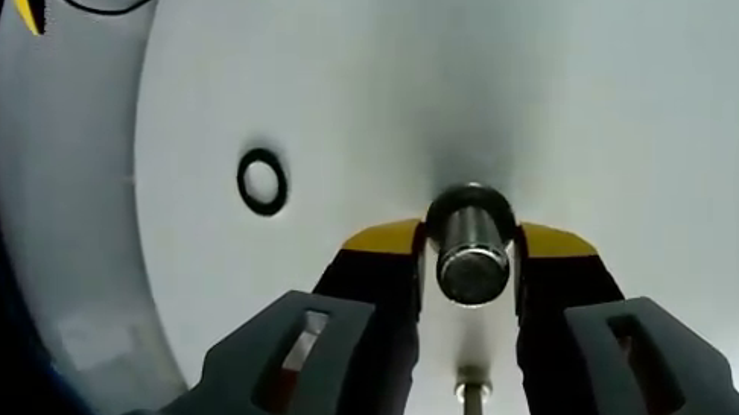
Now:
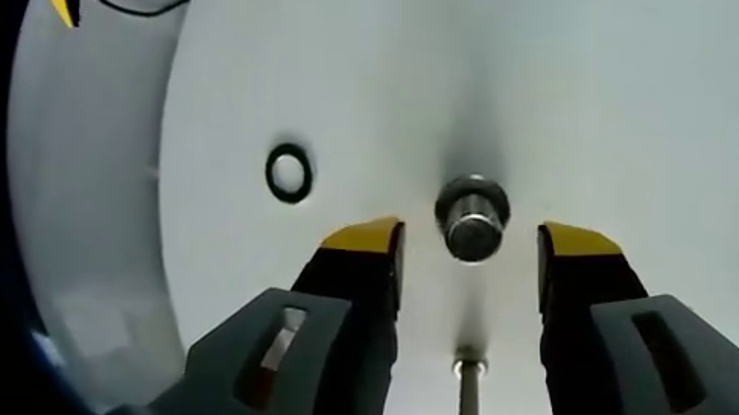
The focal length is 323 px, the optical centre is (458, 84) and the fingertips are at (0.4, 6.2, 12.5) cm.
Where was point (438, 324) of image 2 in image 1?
[439, 345]
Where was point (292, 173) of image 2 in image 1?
[266, 181]
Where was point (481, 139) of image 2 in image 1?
[474, 140]
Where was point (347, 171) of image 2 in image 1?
[325, 179]
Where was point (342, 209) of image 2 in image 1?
[322, 220]
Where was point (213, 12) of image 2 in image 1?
[185, 7]
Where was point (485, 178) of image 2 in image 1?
[483, 185]
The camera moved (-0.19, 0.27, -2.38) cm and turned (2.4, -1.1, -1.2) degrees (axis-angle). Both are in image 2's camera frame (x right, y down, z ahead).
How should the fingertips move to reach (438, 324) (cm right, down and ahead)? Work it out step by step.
In image 1: (439, 345)
Lens distortion: too large to triangulate
Depth ≈ 14.1 cm
Right of the camera ≈ -1.1 cm
Down from the camera ≈ 13.2 cm
From the fingertips = (right, down, depth) - fingertips = (-1.1, 13.2, 14.1) - (0.4, 6.2, 12.5) = (-1.5, 7.0, 1.6) cm
Would the fingertips close on that exact spot? no
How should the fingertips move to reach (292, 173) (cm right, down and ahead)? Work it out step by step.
In image 1: (266, 181)
Lens distortion: too large to triangulate
Depth ≈ 16.3 cm
Right of the camera ≈ -9.5 cm
Down from the camera ≈ 5.1 cm
From the fingertips = (right, down, depth) - fingertips = (-9.5, 5.1, 16.3) - (0.4, 6.2, 12.5) = (-9.9, -1.1, 3.8) cm
Would the fingertips close on that exact spot? no
